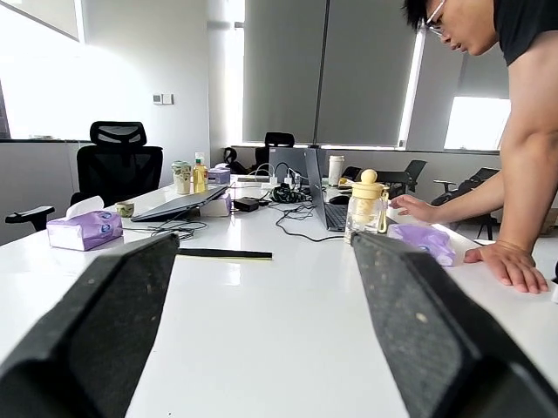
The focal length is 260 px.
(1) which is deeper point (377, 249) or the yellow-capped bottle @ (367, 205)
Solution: the yellow-capped bottle @ (367, 205)
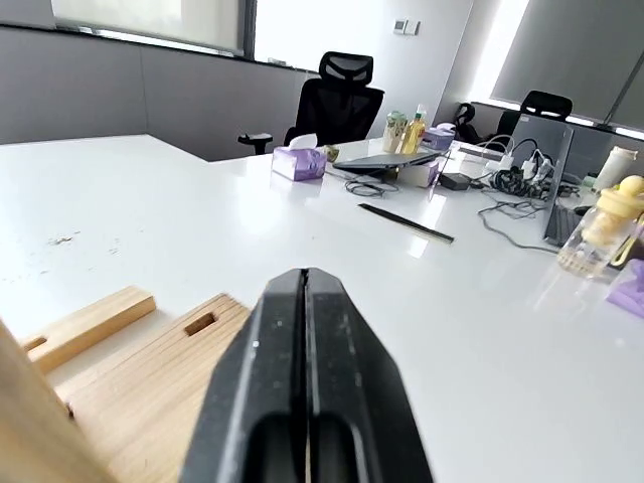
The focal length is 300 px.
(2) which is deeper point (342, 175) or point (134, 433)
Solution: point (342, 175)
